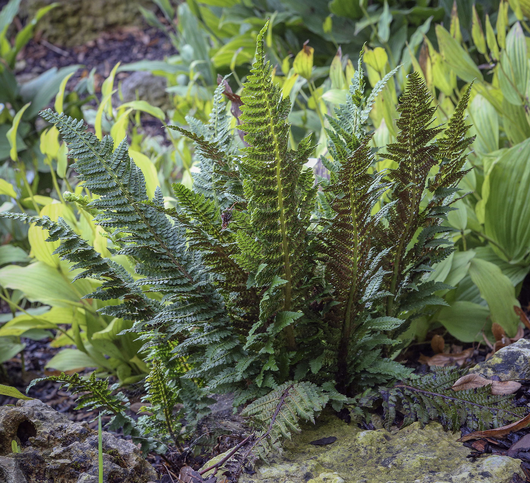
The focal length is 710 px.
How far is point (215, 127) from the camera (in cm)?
114.3
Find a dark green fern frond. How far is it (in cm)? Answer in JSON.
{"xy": [449, 402], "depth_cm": 98.1}
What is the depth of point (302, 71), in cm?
145.6
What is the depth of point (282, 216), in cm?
93.1
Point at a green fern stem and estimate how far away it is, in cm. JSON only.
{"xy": [282, 229], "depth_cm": 93.7}
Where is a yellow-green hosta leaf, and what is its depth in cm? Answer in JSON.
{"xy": [495, 294], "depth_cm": 128.0}
